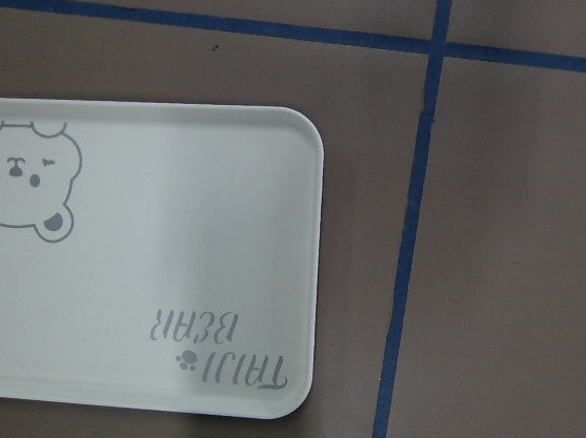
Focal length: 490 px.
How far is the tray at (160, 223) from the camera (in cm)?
35.9
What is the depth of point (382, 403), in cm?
35.4
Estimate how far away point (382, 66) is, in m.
0.347
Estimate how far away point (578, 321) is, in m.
0.344
